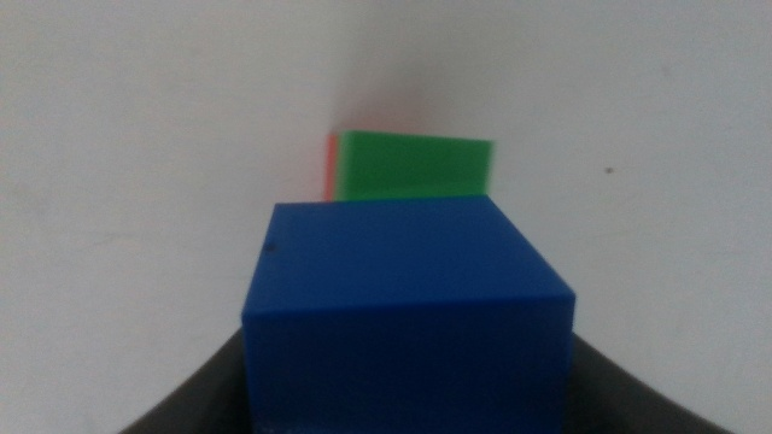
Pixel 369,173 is 56 mm above the table.
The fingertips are 162 mm off the table.
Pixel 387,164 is 54 mm above the table.
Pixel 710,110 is 0 mm above the table.
